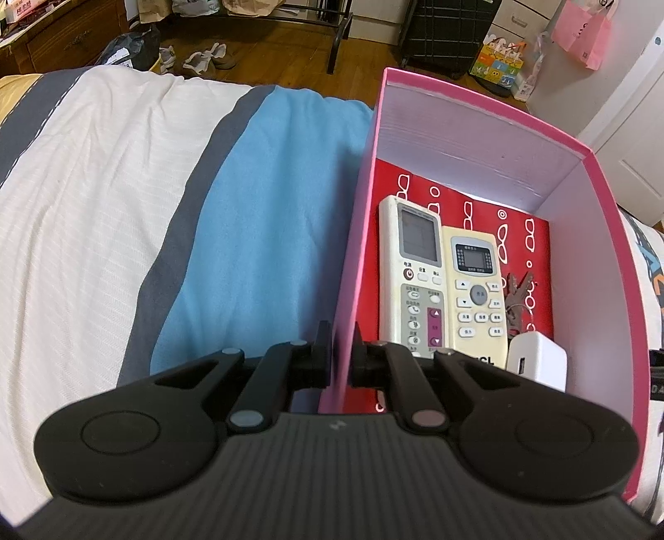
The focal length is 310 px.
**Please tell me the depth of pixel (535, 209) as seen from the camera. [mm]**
287

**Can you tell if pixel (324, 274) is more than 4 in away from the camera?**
yep

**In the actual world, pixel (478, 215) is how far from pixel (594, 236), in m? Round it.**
0.11

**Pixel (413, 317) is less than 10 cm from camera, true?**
nope

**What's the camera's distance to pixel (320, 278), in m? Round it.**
0.23

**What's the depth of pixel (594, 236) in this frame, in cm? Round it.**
20

